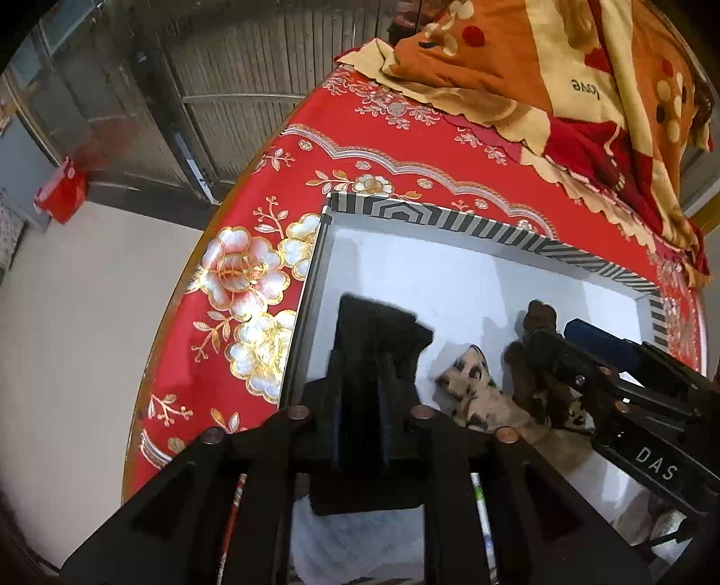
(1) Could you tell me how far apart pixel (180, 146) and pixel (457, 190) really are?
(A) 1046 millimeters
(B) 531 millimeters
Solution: (A) 1046 millimeters
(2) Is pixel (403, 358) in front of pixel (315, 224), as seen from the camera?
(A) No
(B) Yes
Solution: (B) Yes
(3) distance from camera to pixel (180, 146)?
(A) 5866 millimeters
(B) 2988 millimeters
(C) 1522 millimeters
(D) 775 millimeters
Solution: (D) 775 millimeters
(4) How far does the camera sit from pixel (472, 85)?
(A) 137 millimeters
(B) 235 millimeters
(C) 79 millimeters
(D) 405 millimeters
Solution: (B) 235 millimeters
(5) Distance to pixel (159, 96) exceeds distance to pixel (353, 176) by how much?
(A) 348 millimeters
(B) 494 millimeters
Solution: (A) 348 millimeters
